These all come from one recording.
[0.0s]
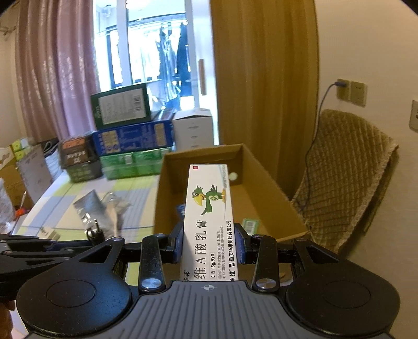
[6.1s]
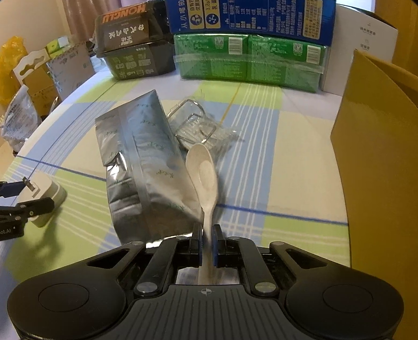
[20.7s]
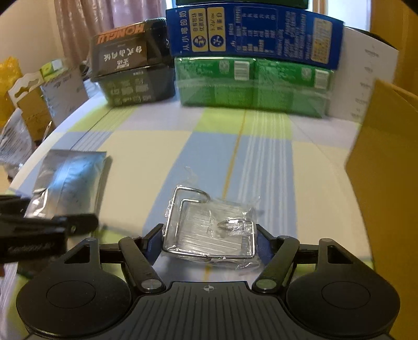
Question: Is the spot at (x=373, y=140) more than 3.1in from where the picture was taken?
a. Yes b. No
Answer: a

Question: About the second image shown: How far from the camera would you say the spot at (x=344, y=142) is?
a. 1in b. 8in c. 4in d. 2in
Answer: b

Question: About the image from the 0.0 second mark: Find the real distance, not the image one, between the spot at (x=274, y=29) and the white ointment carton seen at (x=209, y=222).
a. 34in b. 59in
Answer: a

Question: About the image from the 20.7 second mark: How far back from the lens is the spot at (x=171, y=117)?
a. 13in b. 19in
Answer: a

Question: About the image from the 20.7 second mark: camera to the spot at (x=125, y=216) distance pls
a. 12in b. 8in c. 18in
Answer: b

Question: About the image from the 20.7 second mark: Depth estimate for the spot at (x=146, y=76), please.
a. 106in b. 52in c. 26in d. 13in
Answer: d

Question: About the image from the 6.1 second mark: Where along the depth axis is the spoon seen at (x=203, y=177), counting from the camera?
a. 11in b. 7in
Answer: b

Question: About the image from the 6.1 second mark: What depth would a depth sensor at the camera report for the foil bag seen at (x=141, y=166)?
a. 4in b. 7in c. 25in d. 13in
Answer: b

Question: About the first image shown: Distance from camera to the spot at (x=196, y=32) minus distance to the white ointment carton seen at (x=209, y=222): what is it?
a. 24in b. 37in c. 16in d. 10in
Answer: b

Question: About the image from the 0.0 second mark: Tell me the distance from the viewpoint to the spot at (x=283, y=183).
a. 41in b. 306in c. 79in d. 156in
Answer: a

